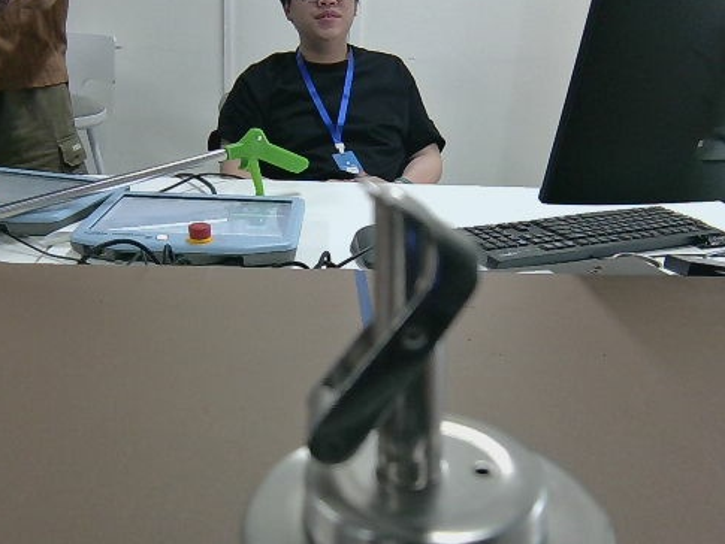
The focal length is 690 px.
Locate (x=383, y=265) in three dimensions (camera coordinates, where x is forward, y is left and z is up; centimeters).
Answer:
(17.1, -0.5, 0.2)

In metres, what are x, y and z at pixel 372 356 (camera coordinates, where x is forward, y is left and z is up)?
(0.164, -0.002, -0.020)

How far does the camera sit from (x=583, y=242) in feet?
3.287

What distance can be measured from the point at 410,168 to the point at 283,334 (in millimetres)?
1226

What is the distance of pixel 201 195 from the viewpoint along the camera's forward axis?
107.8 centimetres

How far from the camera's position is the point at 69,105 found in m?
1.605

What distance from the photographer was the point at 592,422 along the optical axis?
0.435 m

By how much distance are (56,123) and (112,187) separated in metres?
0.674

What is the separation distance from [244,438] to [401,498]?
242mm

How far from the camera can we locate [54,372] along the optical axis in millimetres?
447

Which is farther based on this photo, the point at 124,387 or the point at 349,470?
the point at 124,387

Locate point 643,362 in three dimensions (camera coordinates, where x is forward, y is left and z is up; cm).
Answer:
(51.3, -20.7, -6.7)

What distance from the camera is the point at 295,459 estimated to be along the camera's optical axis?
0.207 m

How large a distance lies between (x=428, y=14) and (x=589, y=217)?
1.496 metres

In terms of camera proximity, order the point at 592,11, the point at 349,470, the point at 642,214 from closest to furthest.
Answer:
the point at 349,470 → the point at 592,11 → the point at 642,214

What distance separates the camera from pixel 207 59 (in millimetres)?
2364

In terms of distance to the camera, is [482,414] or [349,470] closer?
[349,470]

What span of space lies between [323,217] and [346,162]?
49.8 cm

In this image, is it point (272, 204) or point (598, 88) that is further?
point (272, 204)

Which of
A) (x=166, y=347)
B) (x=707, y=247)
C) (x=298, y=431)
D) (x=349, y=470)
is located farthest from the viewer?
(x=707, y=247)

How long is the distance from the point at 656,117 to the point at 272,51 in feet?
6.076

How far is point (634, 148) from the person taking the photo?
2.437ft

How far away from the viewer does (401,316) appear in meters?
0.164
